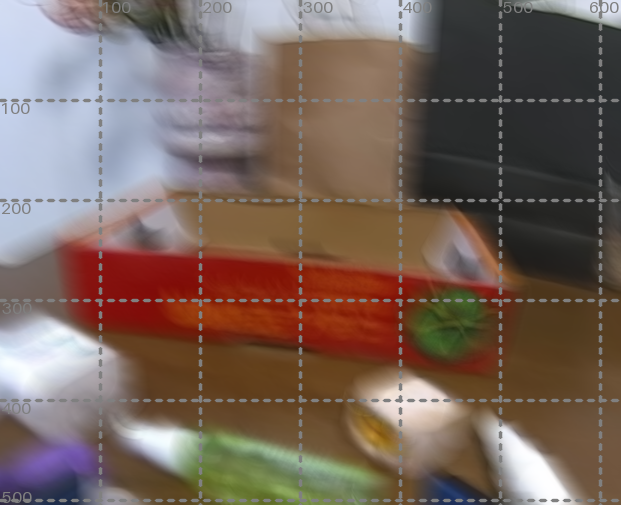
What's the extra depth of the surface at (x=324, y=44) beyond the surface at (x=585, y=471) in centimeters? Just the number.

40.0

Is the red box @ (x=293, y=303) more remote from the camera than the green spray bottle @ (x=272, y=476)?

Yes

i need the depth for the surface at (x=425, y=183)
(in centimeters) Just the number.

61.3

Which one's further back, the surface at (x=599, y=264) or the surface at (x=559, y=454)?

surface at (x=599, y=264)

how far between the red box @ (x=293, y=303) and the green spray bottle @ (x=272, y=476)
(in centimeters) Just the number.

16.3

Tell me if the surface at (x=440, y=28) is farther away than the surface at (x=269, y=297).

Yes

